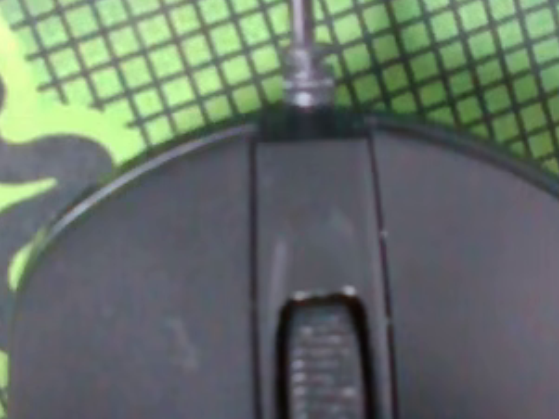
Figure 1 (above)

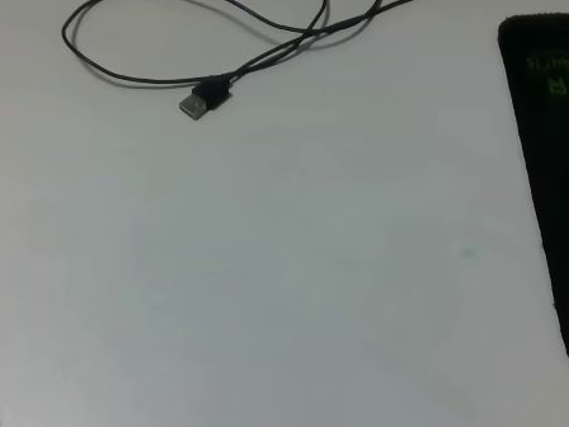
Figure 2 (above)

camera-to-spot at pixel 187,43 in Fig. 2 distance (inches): 19.3
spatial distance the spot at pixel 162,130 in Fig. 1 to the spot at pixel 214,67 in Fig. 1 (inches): 0.4
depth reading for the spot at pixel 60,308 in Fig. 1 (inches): 4.1
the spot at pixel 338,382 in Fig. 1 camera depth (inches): 3.9
